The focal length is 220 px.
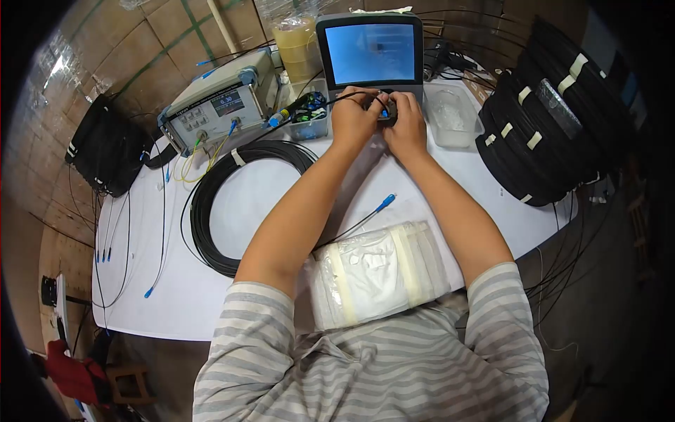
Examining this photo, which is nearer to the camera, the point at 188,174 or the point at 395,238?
the point at 395,238

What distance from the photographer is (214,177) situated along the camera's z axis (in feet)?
1.475

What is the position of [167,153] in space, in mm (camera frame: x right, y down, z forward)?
(-535, -201, 540)

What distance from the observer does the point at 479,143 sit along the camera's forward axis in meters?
0.391

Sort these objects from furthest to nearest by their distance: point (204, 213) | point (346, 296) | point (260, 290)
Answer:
point (204, 213), point (346, 296), point (260, 290)

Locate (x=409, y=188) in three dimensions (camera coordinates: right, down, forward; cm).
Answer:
(15.7, -5.1, 40.7)

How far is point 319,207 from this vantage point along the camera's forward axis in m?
0.314

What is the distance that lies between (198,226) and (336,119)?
0.354m

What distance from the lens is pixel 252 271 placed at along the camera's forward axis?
10.08 inches

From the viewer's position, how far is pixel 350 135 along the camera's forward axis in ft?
1.097

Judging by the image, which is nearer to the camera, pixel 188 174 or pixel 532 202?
pixel 532 202

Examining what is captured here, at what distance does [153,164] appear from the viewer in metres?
0.559

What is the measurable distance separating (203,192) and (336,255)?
1.076 feet

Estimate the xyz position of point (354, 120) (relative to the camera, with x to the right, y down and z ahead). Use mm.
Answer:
(39, -155, 332)

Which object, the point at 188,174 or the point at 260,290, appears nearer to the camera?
the point at 260,290

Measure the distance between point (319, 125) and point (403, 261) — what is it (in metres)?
0.357

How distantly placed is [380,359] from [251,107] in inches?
21.96

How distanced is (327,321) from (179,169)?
0.595 meters

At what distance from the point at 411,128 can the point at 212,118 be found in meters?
0.439

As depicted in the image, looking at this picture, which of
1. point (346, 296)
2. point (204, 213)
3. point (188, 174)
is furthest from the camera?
point (188, 174)

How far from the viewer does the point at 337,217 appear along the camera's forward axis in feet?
1.333

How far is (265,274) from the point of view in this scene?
259 mm

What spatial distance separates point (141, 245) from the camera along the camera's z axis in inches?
18.58
